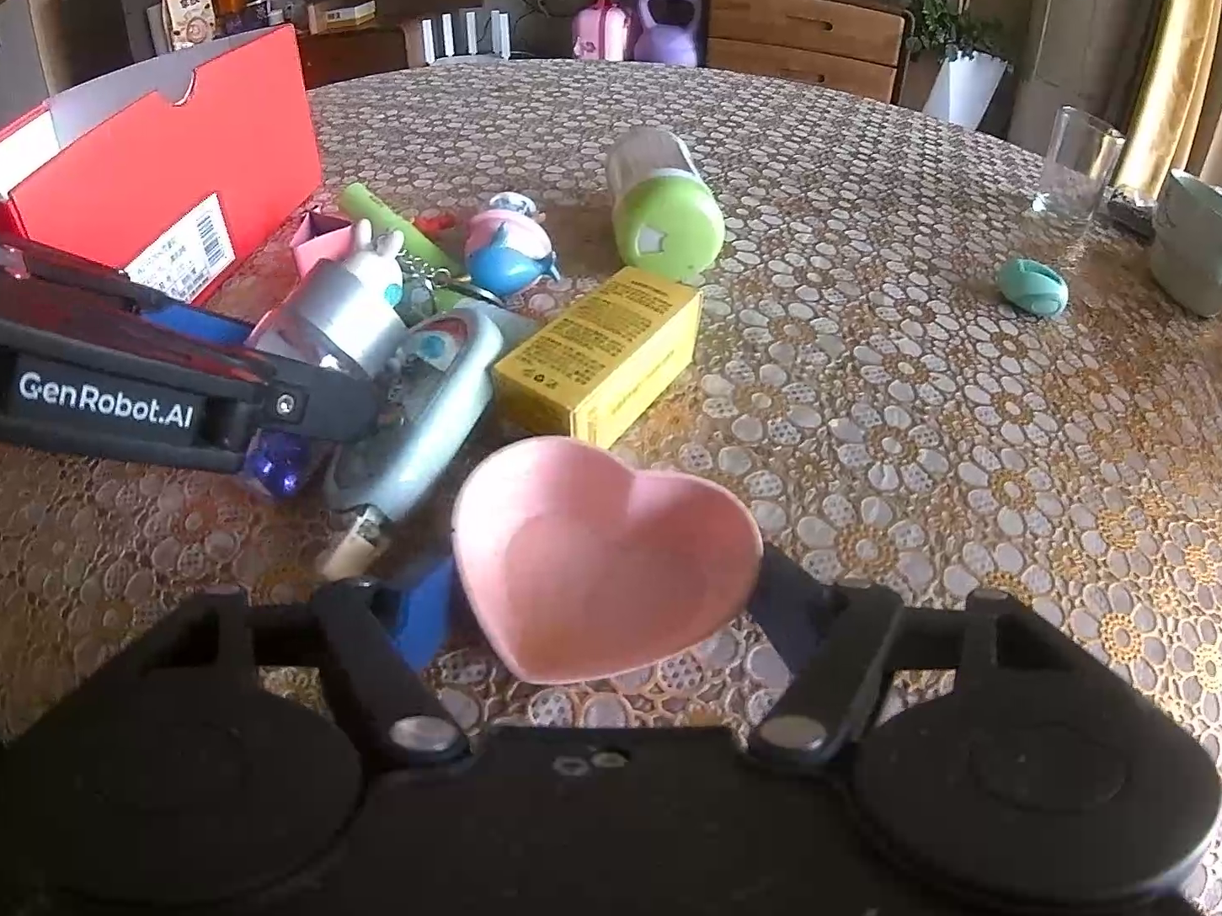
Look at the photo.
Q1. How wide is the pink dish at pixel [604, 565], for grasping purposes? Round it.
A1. Approx. 6 cm

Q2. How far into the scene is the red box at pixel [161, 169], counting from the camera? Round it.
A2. Approx. 21 cm

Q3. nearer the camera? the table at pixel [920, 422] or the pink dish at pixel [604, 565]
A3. The pink dish

